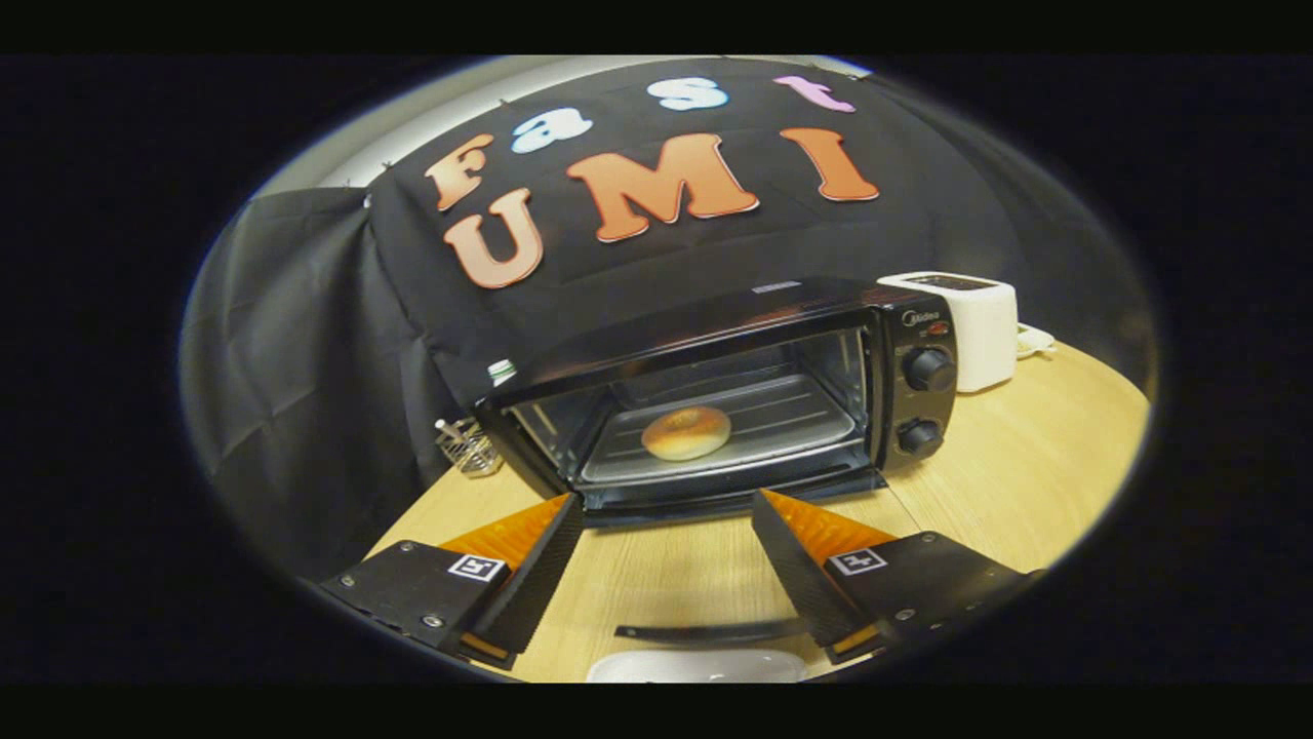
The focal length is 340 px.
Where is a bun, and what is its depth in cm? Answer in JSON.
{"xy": [685, 432], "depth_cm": 26.7}
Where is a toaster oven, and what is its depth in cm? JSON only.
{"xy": [718, 339], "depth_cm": 19.3}
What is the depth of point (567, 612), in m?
0.196
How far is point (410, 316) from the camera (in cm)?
75.6
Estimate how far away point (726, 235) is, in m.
0.625
